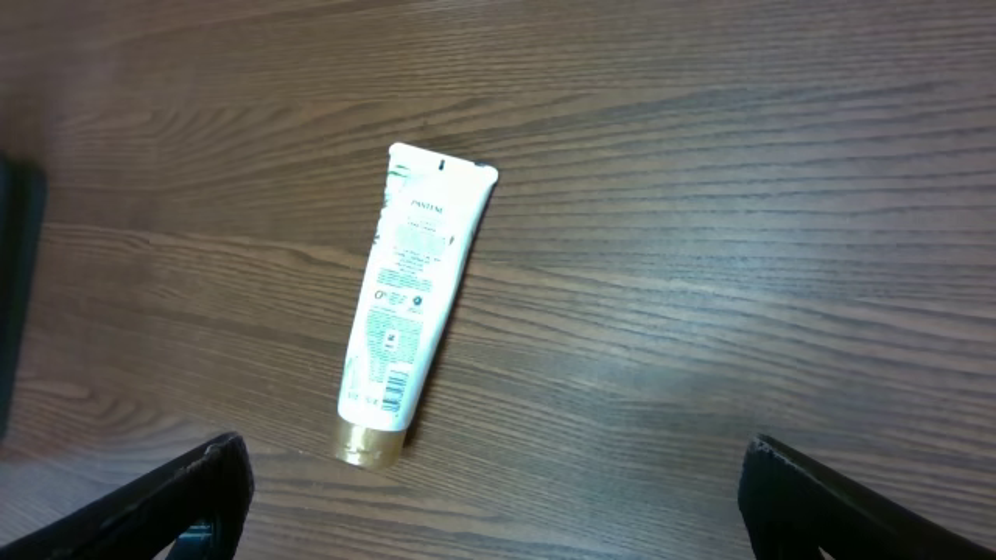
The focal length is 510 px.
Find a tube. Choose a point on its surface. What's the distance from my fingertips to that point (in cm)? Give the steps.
Where the fingertips would meet: at (492, 463), depth ≈ 9.5 cm
Tube: at (438, 192), depth ≈ 34.6 cm
Forward = object depth − fingertip depth = 34.6 − 9.5 = 25.1 cm
Right of the fingertips ≈ -3.8 cm
Down from the fingertips ≈ -9.3 cm
Distance = √(forward² + right² + down²) = √(25.1² + (-3.8)² + (-9.3)²) = 27.0 cm
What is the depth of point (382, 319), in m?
0.332
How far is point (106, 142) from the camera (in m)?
0.531
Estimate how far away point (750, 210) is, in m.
0.293
